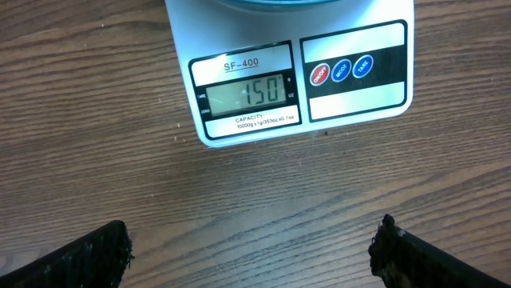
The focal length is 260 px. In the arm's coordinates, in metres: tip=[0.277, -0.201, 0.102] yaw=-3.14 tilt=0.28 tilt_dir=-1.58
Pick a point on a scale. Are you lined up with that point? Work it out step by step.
Scale: pixel (295, 70)
Going straight down, the gripper lands at: (255, 163)
Gap right in the picture ≈ 0.026 m
Gap up in the picture ≈ 0.069 m
Picture right, in the arm's axes = (cos(yaw), sin(yaw)) = (cos(-3.14), sin(-3.14)) = (-1.000, -0.002)
Picture up, in the arm's axes = (-sin(yaw), cos(yaw)) = (0.002, -1.000)
Move = gap right × picture right + gap up × picture up = 0.026 × (-1.000, -0.002) + 0.069 × (0.002, -1.000) = (-0.026, -0.069) m
Goal = tip + move = (0.277, -0.201) + (-0.026, -0.069) = (0.251, -0.270) m
Distance to move = √((-0.026)² + (-0.069)²) = 0.074 m
Lined up (within 0.02 m)? 0.074 ≥ 0.02, so no
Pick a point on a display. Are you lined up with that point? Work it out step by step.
Display: pixel (258, 92)
Going straight down, the gripper lands at: (255, 163)
Gap right in the picture ≈ 0.002 m
Gap up in the picture ≈ 0.054 m
Picture right, in the arm's axes = (cos(yaw), sin(yaw)) = (cos(-3.14), sin(-3.14)) = (-1.000, -0.002)
Picture up, in the arm's axes = (-sin(yaw), cos(yaw)) = (0.002, -1.000)
Move = gap right × picture right + gap up × picture up = 0.002 × (-1.000, -0.002) + 0.054 × (0.002, -1.000) = (-0.002, -0.054) m
Goal = tip + move = (0.277, -0.201) + (-0.002, -0.054) = (0.275, -0.255) m
Distance to move = √((-0.002)² + (-0.054)²) = 0.054 m
Lined up (within 0.02 m)? 0.054 ≥ 0.02, so no
